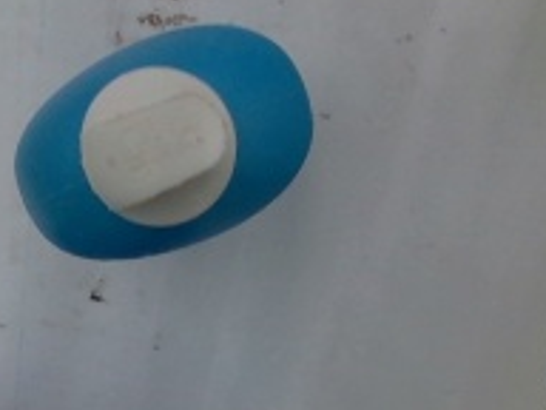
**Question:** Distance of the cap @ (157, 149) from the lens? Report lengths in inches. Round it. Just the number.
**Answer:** 5

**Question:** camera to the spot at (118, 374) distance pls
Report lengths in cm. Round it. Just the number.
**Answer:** 33

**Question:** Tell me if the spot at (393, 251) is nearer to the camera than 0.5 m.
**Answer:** Yep

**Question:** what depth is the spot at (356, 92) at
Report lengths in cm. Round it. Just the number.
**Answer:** 32

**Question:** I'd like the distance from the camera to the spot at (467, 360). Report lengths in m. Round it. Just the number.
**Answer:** 0.33

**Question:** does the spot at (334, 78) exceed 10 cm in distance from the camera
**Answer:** Yep

